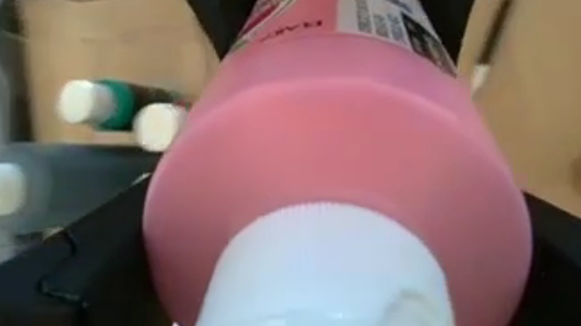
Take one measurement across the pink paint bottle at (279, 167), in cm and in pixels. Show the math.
True size ~ 4.2 cm
Opposite edges: (157, 169), (504, 166)
Size in pixels = sqrt((504 - 157)**2 + (169 - 166)**2) = 347 px
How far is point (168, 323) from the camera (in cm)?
8.7
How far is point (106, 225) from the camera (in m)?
0.076
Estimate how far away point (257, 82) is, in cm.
7.0
